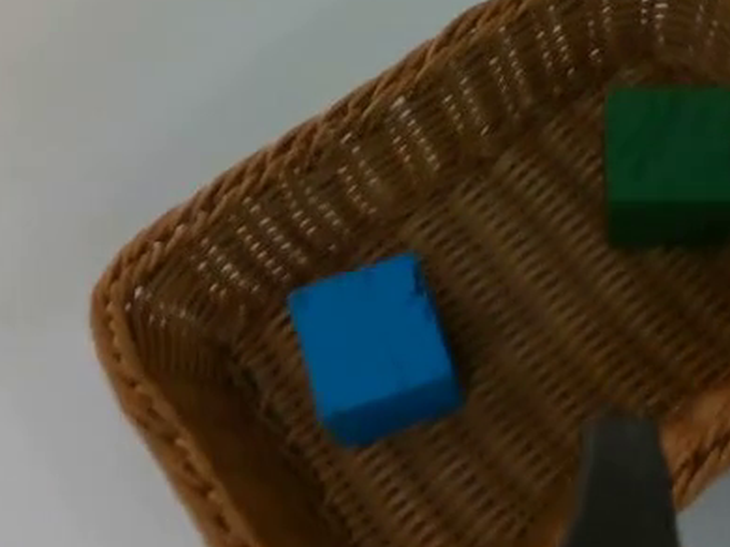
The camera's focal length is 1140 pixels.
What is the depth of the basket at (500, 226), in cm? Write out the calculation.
Actual span ~ 19.5 cm
Opposite edges: (395, 68), (685, 503)
Span in the image = sqrt((685 - 395)**2 + (503 - 68)**2) = 523 px
Distance = focal length * actual span / span in the image = 1140 * 19.5 / 523 = 42.5 cm
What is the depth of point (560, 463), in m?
0.43
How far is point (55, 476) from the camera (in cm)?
45.6
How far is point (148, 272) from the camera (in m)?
0.42
